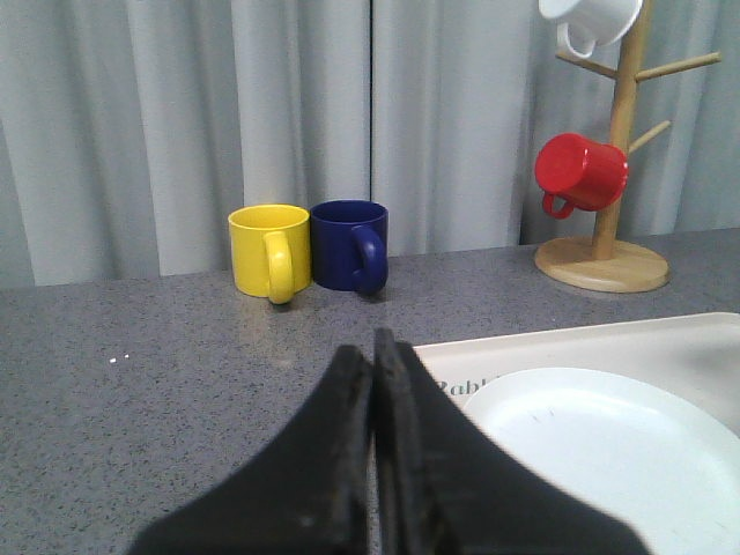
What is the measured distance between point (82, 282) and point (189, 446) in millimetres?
355

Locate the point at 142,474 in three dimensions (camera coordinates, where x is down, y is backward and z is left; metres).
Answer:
(0.147, -0.376, 0.150)

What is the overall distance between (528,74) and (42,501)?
619 millimetres

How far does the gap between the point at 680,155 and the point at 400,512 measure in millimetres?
808

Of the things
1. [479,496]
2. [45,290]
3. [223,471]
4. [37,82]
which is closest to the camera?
[479,496]

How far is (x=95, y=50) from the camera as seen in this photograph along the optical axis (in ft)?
2.033

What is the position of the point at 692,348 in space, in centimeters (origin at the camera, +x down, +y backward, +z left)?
(8.6, -50.9, -28.5)

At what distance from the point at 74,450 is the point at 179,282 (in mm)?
284

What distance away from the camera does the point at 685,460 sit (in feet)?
1.232

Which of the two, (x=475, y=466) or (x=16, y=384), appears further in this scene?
(x=16, y=384)

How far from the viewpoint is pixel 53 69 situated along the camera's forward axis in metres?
0.595

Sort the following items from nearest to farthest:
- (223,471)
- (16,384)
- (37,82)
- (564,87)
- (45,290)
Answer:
(223,471)
(16,384)
(37,82)
(45,290)
(564,87)

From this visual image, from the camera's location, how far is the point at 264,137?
2.122ft

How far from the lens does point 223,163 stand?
678 mm

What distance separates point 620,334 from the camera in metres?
0.529

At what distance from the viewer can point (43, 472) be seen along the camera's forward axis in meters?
0.380

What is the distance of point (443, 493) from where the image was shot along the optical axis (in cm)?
6.6

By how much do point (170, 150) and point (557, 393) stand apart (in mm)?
470

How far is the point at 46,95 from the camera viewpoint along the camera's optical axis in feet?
1.964

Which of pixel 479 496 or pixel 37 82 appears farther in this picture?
pixel 37 82

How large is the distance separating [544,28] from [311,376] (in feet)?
1.548

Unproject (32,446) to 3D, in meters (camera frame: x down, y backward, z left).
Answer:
(0.138, -0.403, 0.239)

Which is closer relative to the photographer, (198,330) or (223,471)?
(223,471)
